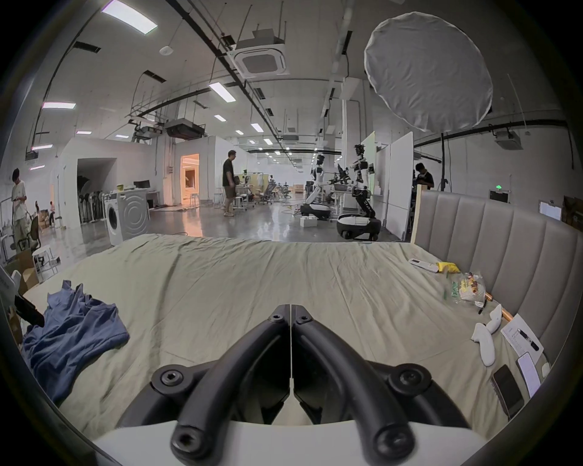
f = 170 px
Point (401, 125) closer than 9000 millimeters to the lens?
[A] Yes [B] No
[A] Yes
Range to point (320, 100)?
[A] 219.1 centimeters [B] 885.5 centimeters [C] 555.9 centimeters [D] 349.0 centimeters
[C] 555.9 centimeters
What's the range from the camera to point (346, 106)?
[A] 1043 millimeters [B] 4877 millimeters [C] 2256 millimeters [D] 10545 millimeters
[B] 4877 millimeters
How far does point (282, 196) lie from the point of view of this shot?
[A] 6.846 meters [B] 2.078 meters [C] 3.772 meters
[A] 6.846 meters
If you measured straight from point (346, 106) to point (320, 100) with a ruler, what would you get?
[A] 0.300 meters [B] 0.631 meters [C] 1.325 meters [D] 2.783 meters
[C] 1.325 meters
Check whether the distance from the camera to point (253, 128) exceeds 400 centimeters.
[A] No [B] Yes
[B] Yes
